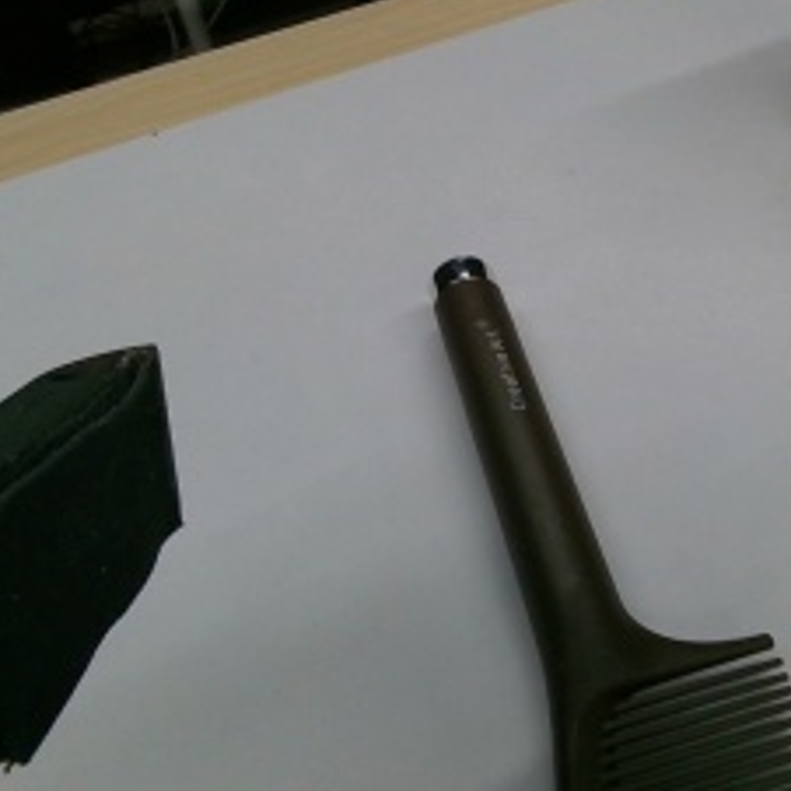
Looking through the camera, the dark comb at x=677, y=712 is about 5.6 inches away.
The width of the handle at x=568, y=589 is 0.7 inches.
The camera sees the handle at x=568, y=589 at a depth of 5.9 inches.
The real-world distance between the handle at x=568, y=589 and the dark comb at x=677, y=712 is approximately 1.2 inches.
